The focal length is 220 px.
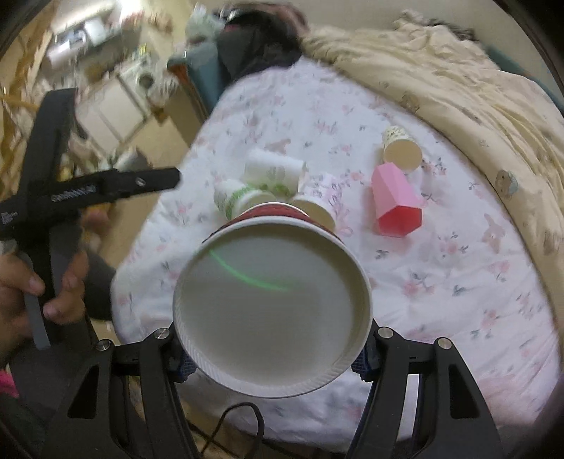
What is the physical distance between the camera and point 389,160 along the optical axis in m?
0.310

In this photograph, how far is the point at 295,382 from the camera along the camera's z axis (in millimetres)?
67

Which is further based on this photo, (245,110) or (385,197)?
(245,110)

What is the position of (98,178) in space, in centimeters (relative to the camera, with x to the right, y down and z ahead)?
(-10.1, -3.3, 9.3)

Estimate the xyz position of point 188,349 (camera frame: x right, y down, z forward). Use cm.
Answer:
(-3.0, 4.0, 6.4)

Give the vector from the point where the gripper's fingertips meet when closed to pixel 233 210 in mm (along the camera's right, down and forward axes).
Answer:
(-51, -68, 144)

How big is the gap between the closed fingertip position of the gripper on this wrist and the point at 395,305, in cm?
18.0

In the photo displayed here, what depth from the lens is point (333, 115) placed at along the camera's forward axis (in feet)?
1.419

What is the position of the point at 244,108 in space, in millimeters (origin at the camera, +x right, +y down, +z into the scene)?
(-77, -337, 508)

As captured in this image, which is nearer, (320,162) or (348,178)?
(348,178)

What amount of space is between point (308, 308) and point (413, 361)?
0.049 m

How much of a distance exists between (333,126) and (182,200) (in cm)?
34.6

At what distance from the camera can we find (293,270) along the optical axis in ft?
0.229

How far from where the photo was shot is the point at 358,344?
6.7 cm

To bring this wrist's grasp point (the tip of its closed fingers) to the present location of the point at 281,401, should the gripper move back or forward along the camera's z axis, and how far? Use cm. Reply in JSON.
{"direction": "forward", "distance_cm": 5.8}

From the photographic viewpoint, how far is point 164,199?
0.383 m

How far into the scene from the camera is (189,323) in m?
0.067

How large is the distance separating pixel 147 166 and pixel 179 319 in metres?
1.700

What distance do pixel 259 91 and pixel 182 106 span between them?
1.419 feet

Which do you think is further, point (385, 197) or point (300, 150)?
point (300, 150)

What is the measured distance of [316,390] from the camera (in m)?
0.186

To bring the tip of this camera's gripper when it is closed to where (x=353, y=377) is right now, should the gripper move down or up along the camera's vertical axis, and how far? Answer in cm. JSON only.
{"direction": "down", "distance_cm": 11.8}

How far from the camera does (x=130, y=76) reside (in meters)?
1.629

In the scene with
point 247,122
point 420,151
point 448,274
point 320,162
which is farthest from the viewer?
point 247,122

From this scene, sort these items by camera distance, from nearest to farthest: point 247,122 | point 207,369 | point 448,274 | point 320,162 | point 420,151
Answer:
point 207,369 < point 448,274 < point 420,151 < point 320,162 < point 247,122

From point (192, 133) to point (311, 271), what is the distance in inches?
43.04

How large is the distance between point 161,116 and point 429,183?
1184mm
